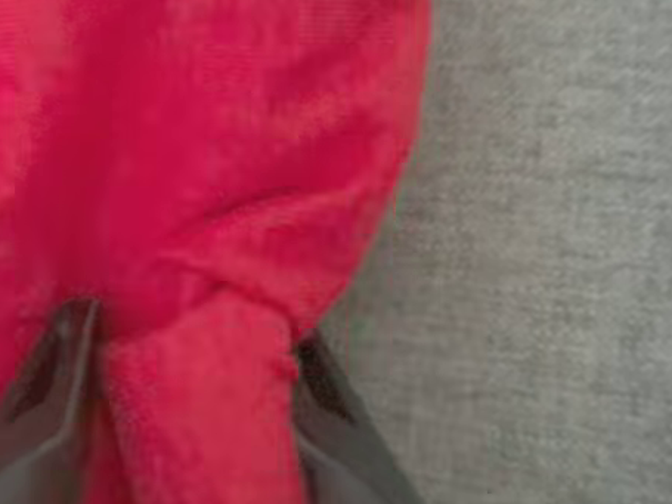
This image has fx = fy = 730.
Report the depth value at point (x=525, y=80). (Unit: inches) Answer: 3.6
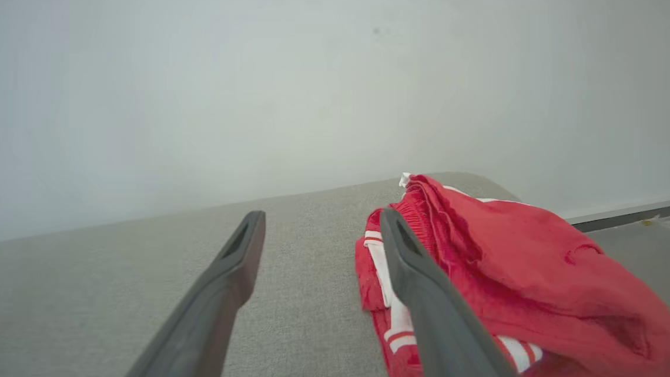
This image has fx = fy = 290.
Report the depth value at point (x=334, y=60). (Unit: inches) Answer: 20.2
